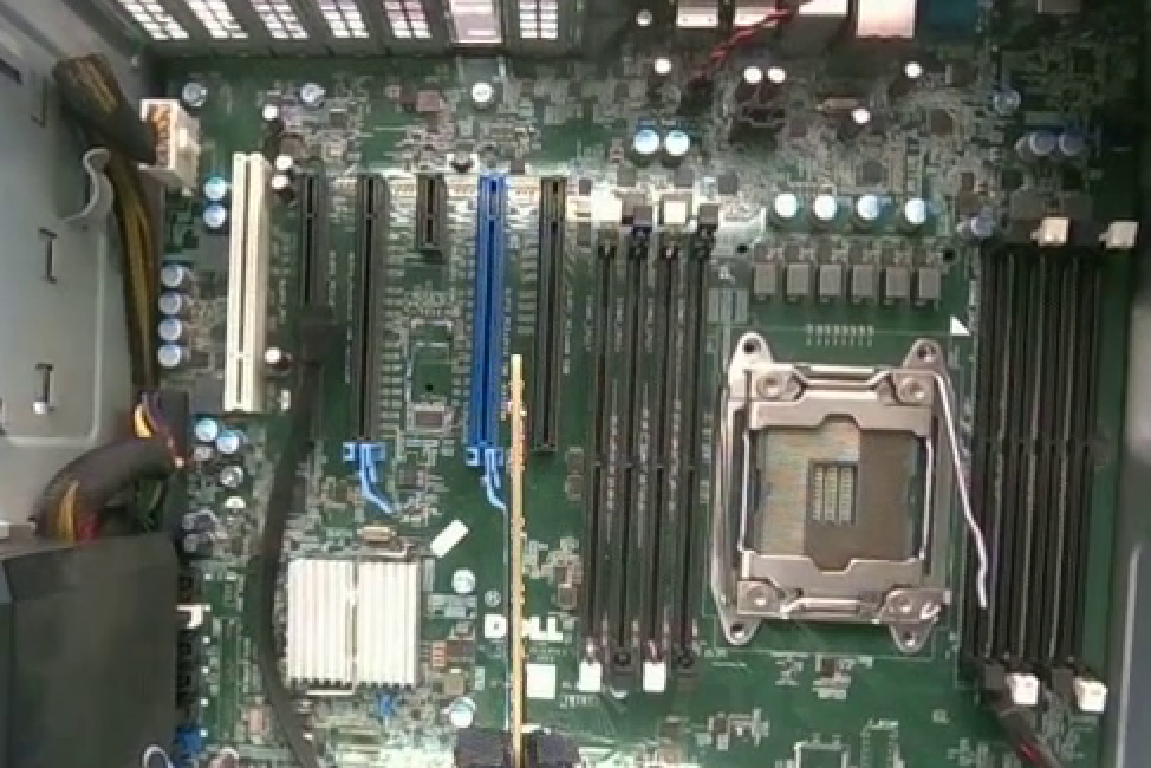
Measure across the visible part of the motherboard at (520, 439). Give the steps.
Physical span: about 30.3 cm
Opposite edges: (194, 426), (1113, 465)
Span in pixels = sqrt((1113 - 194)^2 + (465 - 426)^2) = 920 px
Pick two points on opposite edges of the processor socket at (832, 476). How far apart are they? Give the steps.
Physical span: about 8.3 cm
Opposite edges: (829, 620), (836, 367)
Span in pixels = sqrt((836 - 829)^2 + (620 - 367)^2) = 253 px
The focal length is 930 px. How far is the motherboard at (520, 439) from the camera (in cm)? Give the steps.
Distance = focal length * physical span / span in pixels = 930 * 30.3 / 920 = 30.6 cm
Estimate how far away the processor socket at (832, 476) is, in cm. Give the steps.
Distance = focal length * physical span / span in pixels = 930 * 8.3 / 253 = 30.5 cm
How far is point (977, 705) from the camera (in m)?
0.31
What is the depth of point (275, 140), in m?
0.32
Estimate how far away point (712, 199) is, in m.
0.31
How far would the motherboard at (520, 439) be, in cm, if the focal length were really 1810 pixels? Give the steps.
Distance = focal length * physical span / span in pixels = 1810 * 30.3 / 920 = 59.6 cm
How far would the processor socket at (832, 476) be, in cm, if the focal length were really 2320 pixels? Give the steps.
Distance = focal length * physical span / span in pixels = 2320 * 8.3 / 253 = 76.1 cm
